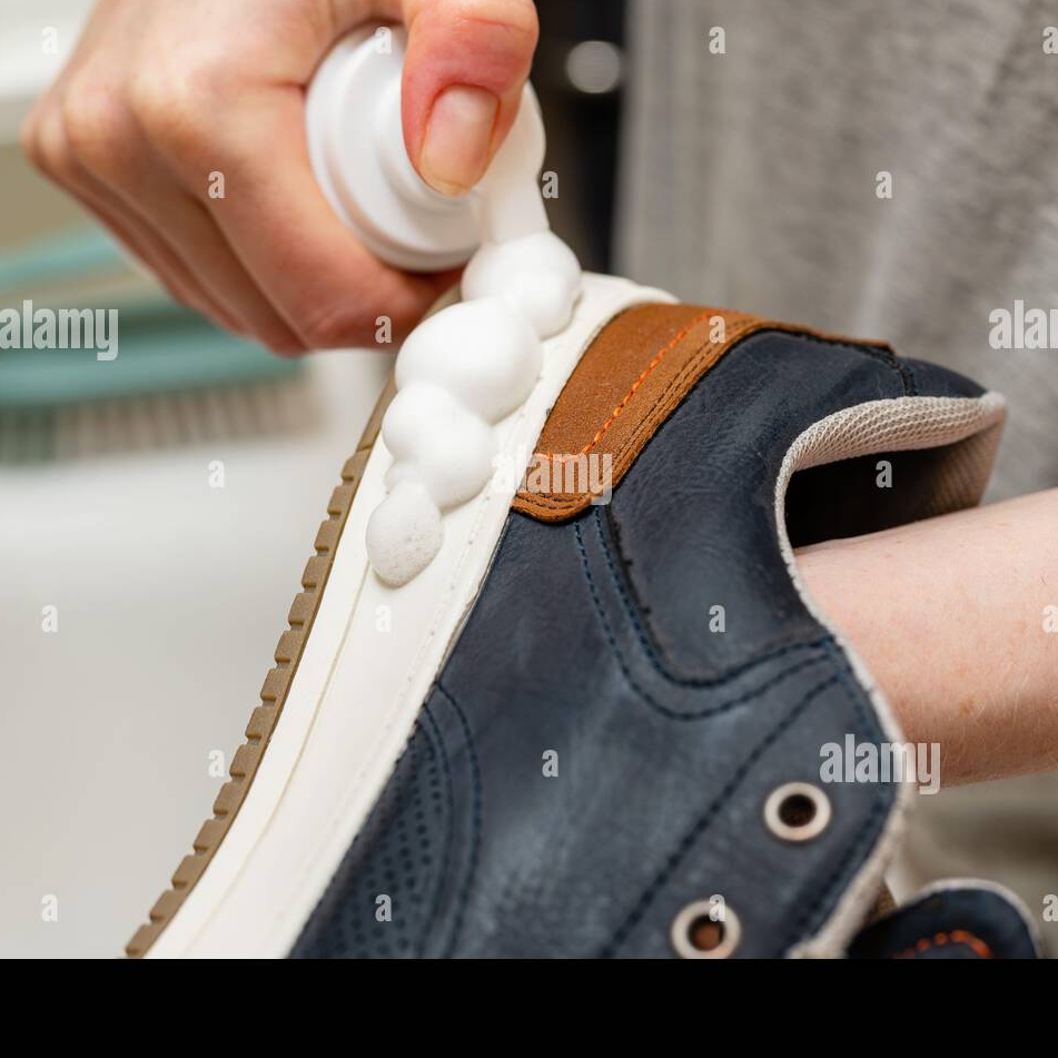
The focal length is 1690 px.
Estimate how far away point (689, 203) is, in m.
0.540
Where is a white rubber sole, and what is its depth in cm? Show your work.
Pixel: (359, 691)
Edges: (209, 951), (596, 280)
Size in the image = √((596 − 209)² + (951 − 280)²) = 775 px
Real size ≈ 14.1 cm
Depth = focal length × real size ÷ size in the image = 1690 × 14.1 ÷ 775 = 30.7 cm
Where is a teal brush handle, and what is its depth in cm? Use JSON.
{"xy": [70, 372], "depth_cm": 56.1}
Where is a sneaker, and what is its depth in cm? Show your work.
Pixel: (604, 681)
Edges: (156, 956), (980, 392)
Size in the image = √((980 − 156)² + (956 − 392)²) = 999 px
Real size ≈ 17.2 cm
Depth = focal length × real size ÷ size in the image = 1690 × 17.2 ÷ 999 = 29.1 cm
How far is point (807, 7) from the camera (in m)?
0.433
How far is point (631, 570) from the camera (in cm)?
29.5
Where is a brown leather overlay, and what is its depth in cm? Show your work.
Pixel: (628, 398)
Edges: (512, 506), (720, 309)
Size in the image = √((720 − 512)² + (506 − 309)²) = 286 px
Real size ≈ 5.4 cm
Depth = focal length × real size ÷ size in the image = 1690 × 5.4 ÷ 286 = 31.9 cm
